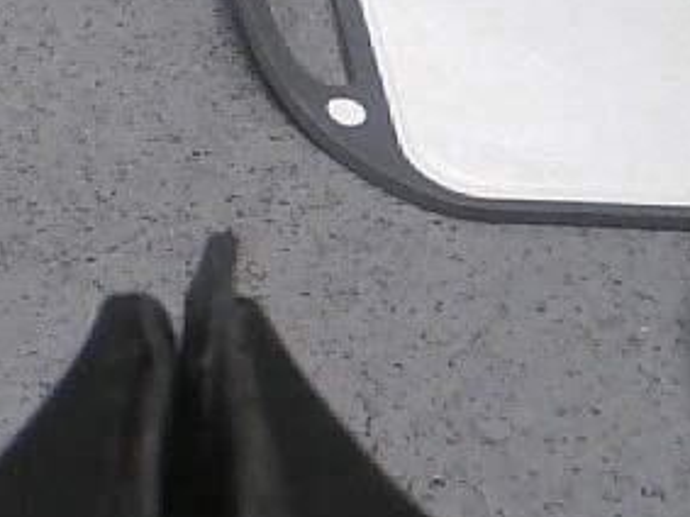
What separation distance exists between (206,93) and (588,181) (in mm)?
146

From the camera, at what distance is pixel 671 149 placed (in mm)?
479

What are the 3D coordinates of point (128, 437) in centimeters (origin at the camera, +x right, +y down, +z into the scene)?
(-1.7, 1.4, 9.3)

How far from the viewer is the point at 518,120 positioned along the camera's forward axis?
0.472 meters

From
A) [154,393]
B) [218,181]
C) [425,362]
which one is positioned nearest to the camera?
[154,393]

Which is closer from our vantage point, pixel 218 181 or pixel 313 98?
pixel 218 181

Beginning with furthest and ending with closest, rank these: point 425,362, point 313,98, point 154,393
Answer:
point 313,98, point 425,362, point 154,393

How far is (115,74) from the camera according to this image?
453 mm

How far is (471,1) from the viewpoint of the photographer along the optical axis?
0.524 m

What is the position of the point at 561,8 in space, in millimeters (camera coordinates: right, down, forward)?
(95, -110, 532)

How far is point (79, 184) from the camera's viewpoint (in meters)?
0.409

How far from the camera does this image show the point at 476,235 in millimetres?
434

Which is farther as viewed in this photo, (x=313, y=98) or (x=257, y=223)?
(x=313, y=98)

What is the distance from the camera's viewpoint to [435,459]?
36.6 cm

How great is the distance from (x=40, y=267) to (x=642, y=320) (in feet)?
0.660

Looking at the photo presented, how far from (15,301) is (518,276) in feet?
0.559

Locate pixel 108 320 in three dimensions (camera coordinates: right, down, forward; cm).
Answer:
(-2.3, 0.6, 11.7)

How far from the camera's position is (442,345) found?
0.396 metres

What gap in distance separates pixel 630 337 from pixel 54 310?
189mm

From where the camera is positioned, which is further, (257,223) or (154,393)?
(257,223)

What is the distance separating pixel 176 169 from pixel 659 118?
0.196m

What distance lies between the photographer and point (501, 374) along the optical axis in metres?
0.394
